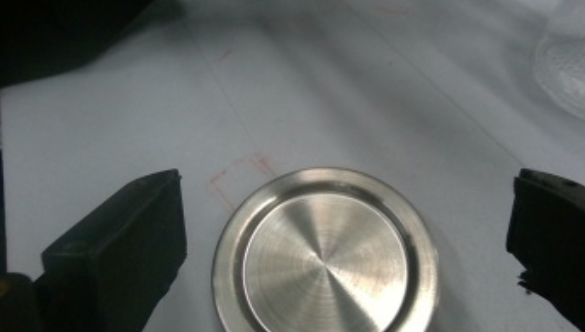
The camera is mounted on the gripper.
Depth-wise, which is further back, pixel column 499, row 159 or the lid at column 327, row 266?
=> Pixel column 499, row 159 sits farther back.
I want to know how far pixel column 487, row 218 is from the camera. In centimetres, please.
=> Somewhere near 13.6 centimetres.
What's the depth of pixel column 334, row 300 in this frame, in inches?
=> I'd say 4.3 inches.
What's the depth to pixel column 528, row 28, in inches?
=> That's 7.7 inches.
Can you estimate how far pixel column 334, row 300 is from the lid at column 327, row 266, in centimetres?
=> It comes to 1.1 centimetres.
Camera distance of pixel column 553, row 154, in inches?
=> It's 5.9 inches away.
